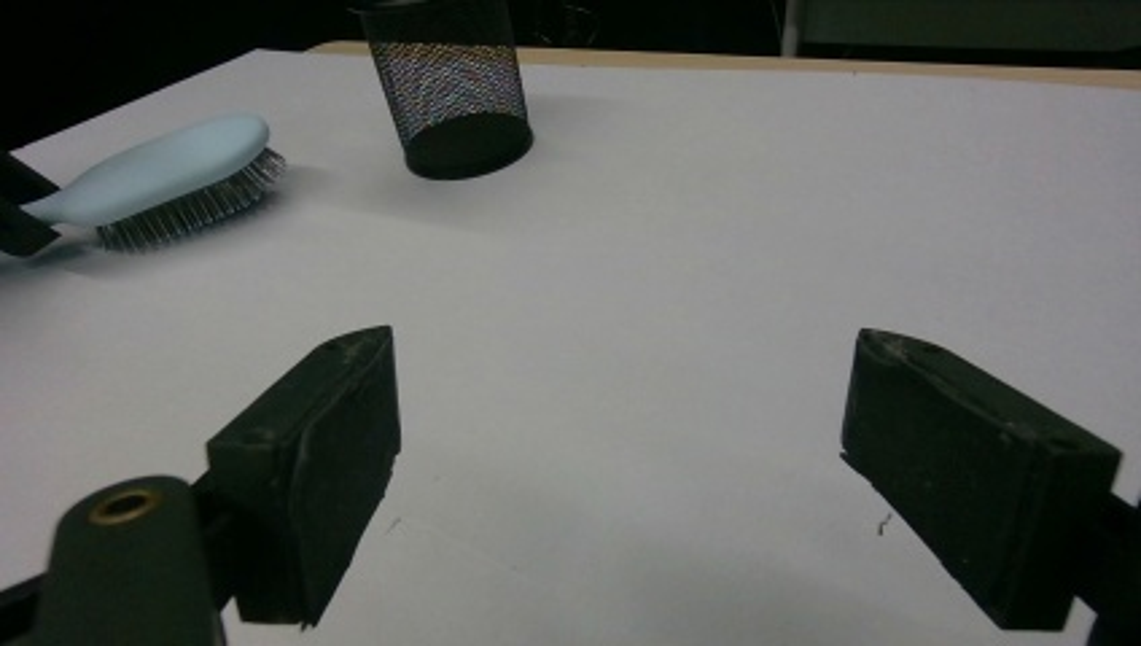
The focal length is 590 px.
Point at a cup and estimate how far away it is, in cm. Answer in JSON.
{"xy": [442, 41], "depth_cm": 29.7}
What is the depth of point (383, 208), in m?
0.334
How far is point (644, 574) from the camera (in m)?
0.162
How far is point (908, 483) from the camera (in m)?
0.083
